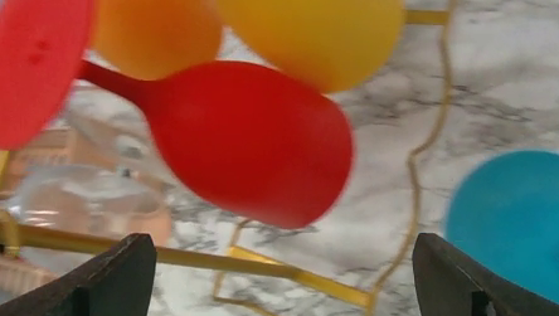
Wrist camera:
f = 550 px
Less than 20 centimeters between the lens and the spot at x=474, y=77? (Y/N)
N
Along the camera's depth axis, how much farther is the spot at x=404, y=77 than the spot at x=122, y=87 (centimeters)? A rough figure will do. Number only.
27
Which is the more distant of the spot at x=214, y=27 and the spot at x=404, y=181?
spot at x=404, y=181
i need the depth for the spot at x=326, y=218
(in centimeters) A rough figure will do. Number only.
50
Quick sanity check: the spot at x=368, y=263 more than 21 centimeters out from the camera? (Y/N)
Y
